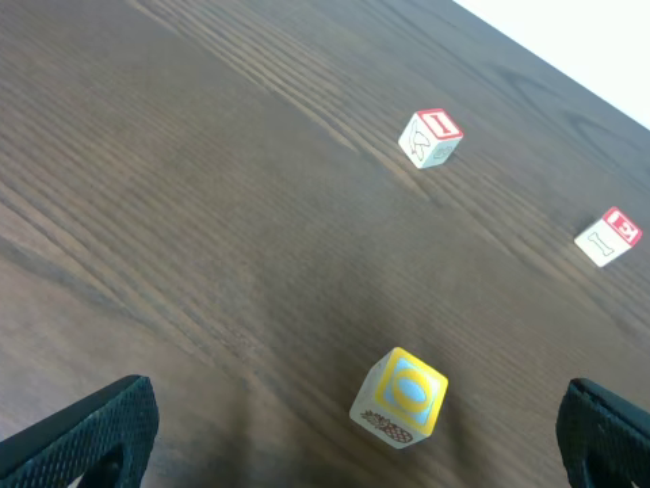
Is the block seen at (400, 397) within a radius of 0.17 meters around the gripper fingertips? Yes
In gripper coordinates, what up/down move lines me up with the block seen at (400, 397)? 0.071 meters down
